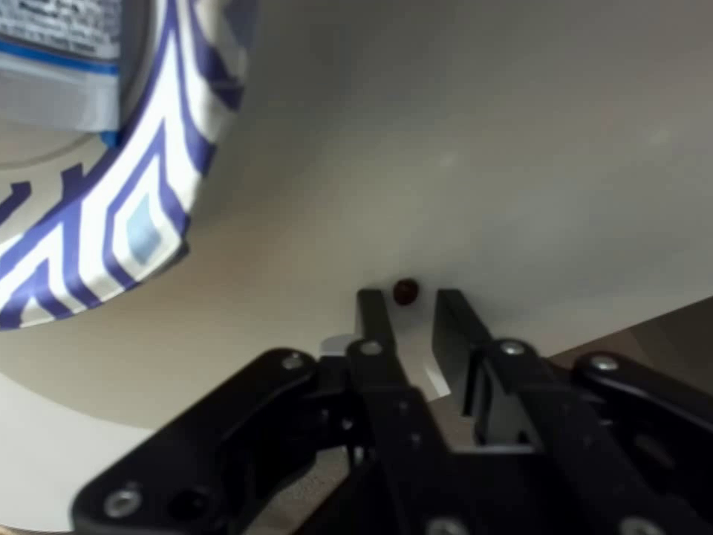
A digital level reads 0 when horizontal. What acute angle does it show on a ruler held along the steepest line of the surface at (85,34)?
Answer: 29 deg
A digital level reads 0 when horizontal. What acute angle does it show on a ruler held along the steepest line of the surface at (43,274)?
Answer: 56 deg
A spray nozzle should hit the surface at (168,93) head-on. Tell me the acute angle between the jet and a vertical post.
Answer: 64 deg
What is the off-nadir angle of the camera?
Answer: 36 deg
